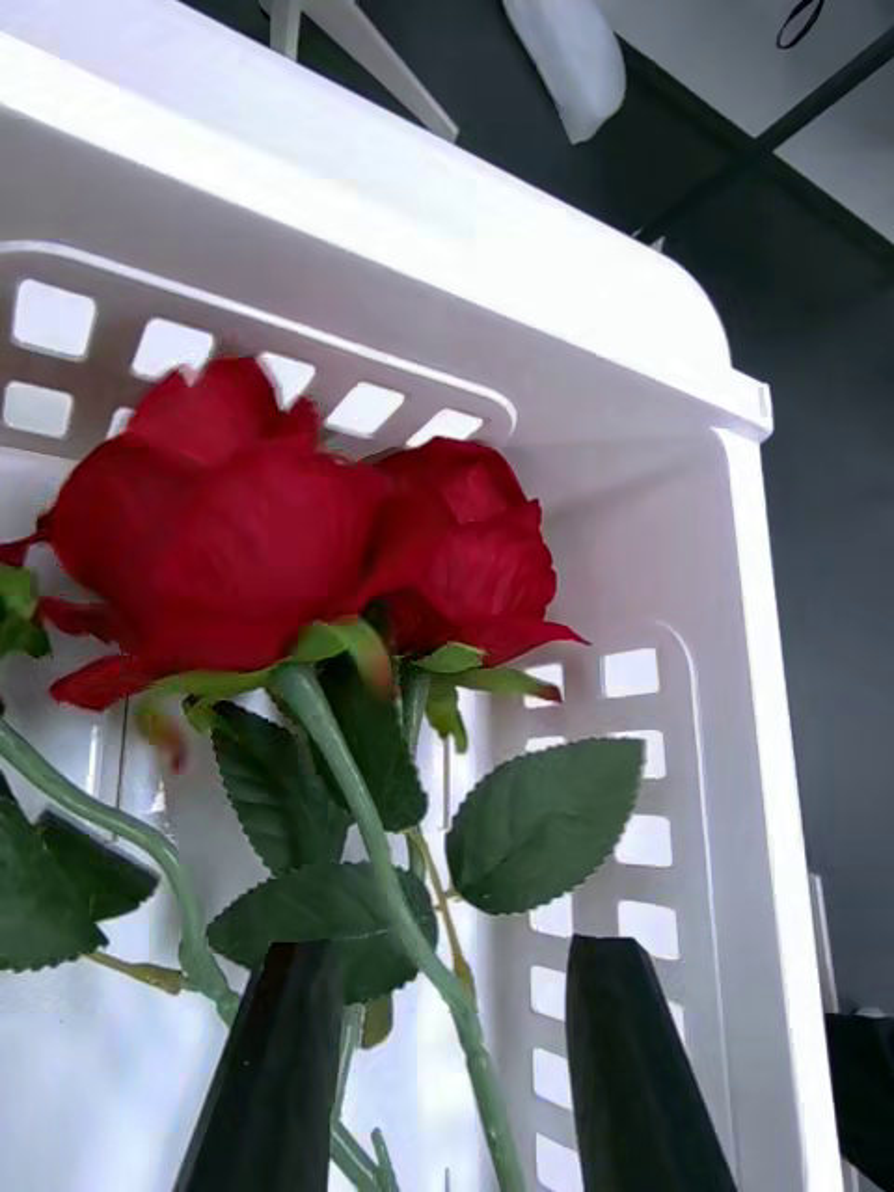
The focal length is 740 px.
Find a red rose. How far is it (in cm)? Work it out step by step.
Position in the image: (209, 524)
Edge pixels: (56, 694), (316, 440)
Size in pixels = √((316 - 56)² + (694 - 440)²) = 363 px
True size ≈ 7.4 cm
Distance from the camera = focal length × true size / size in pixels = 740 × 7.4 / 363 = 15.1 cm
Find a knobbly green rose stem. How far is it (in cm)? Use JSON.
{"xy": [302, 693], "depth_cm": 16.5}
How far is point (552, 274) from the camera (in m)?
0.35
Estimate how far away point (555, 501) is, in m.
0.24
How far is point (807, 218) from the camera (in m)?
2.22
